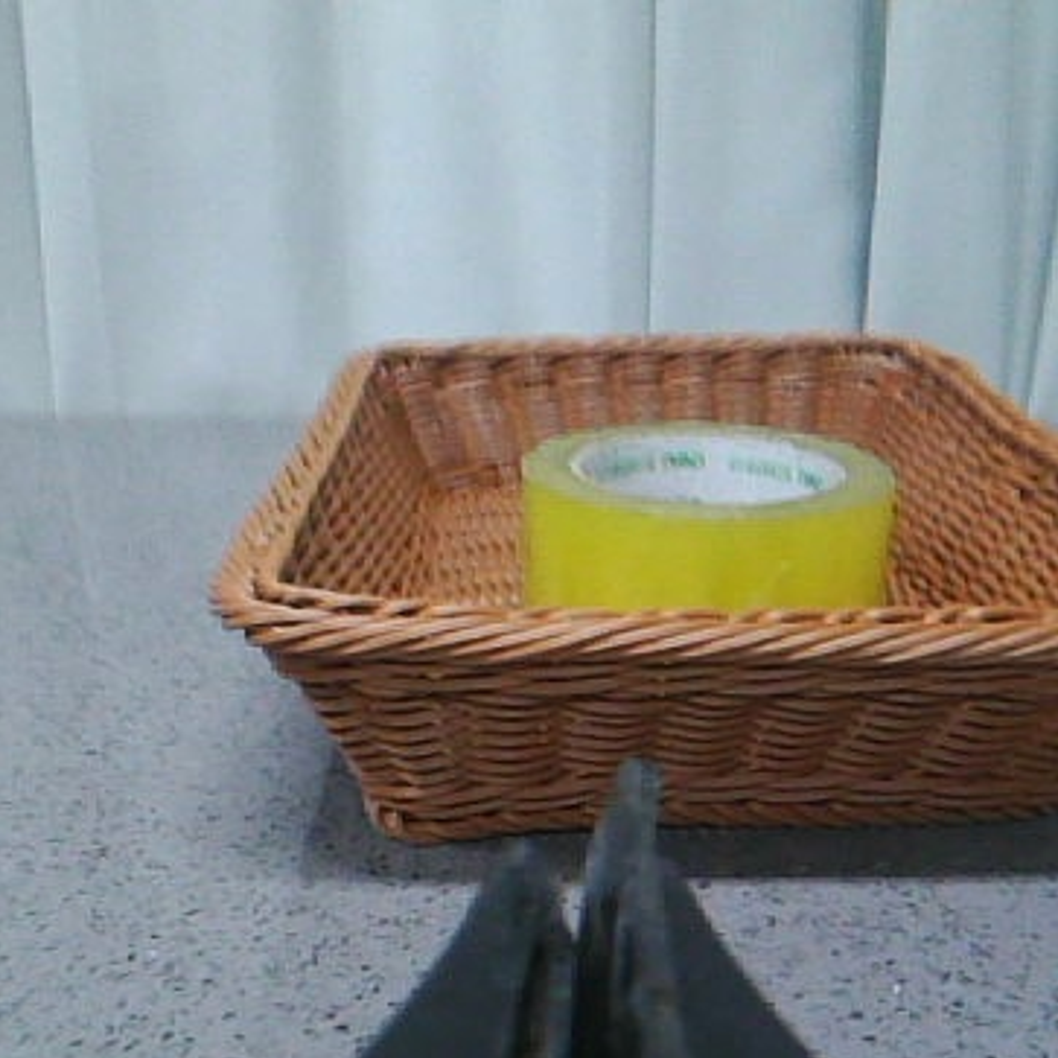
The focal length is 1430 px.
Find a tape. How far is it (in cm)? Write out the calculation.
Pixel: (721, 517)
Endpoints: (526, 517), (890, 517)
Apparent size = 890 - 526 = 364 px
Physical size: about 10.4 cm
Distance = focal length * physical size / apparent size = 1430 * 10.4 / 364 = 40.9 cm
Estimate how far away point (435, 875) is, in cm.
33.2
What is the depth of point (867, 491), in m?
0.407
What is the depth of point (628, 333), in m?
0.767
